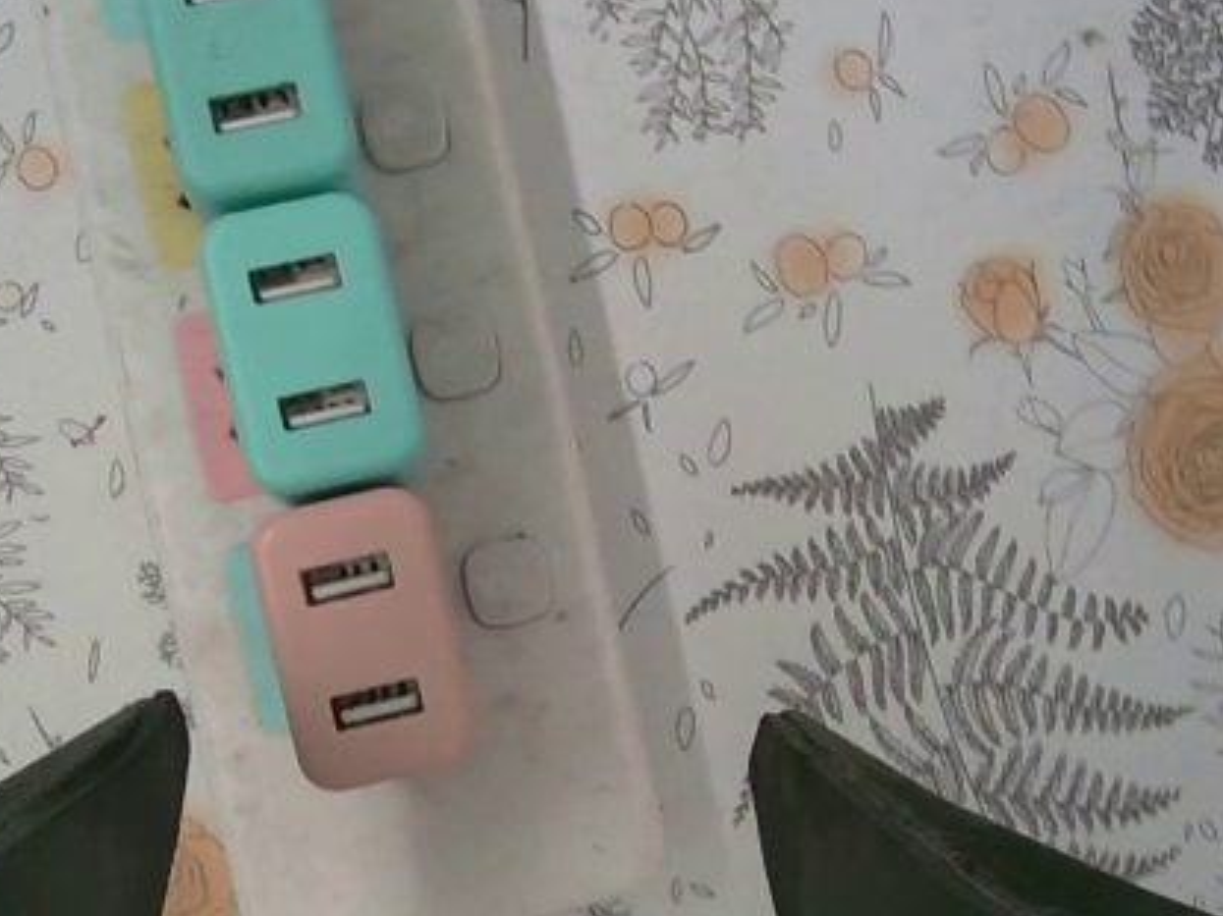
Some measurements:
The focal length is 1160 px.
### Assuming the lens faces south, is the power strip east or west of the teal plug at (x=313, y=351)?
west

### Scanning sideways across the image, starting from which edge, left or right, would the teal plug turn up later?
right

### Ranking the objects by how close they appear to the image's bottom edge, closest first, does the power strip rank above the teal plug?
yes

### Suppose you tipped the photo onto its side so its top edge faced right. Which of the power strip or the teal plug would sit nearer the left edge?
the power strip

